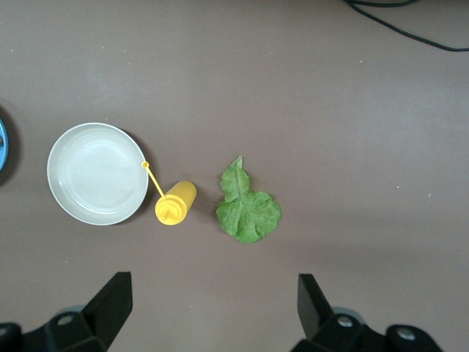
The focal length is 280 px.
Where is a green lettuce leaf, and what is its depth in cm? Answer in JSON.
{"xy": [250, 214], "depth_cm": 54.7}
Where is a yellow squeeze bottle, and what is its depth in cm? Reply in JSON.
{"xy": [173, 205], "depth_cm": 41.1}
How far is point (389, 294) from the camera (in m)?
0.570
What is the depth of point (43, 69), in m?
0.535
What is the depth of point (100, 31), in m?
0.522
